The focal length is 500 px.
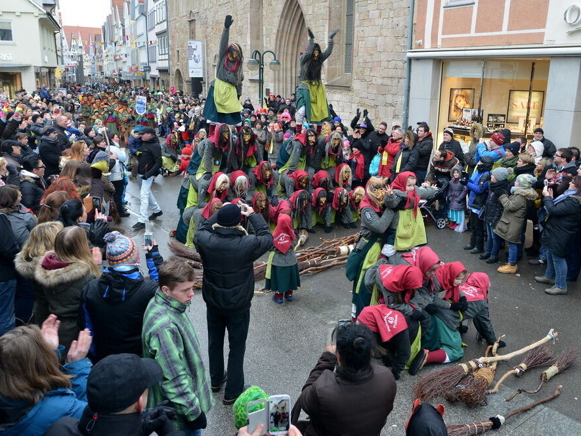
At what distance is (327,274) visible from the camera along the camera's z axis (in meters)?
7.55

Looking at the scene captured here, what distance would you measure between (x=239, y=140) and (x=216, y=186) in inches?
58.9

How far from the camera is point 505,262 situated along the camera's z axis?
7.84 meters

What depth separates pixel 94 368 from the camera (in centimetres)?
221

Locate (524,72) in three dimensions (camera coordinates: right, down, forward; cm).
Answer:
(526, -328, 1134)

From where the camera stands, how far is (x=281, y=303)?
6.53 metres

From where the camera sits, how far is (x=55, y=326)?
3.05 m

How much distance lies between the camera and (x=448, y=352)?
510 centimetres

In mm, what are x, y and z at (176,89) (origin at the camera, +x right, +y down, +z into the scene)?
(-9946, -11173, 43717)

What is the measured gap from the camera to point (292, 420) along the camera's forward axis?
9.84ft

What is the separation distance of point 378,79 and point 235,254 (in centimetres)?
1301

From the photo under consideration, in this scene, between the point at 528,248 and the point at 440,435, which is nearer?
the point at 440,435

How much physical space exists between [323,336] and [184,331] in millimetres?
2806

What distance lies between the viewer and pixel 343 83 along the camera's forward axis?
18.1 meters

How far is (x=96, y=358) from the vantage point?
3.55m

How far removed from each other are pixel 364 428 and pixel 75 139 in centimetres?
1108

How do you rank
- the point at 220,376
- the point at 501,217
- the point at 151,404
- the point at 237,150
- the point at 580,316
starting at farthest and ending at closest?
the point at 237,150 > the point at 501,217 > the point at 580,316 > the point at 220,376 > the point at 151,404

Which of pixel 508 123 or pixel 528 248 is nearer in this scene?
pixel 528 248

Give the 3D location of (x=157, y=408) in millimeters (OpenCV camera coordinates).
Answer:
(-664, 946, 2500)

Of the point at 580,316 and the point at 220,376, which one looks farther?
the point at 580,316

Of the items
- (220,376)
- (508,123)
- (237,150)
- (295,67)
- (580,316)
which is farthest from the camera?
(295,67)

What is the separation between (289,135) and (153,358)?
873 centimetres

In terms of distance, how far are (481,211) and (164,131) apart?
17.1m
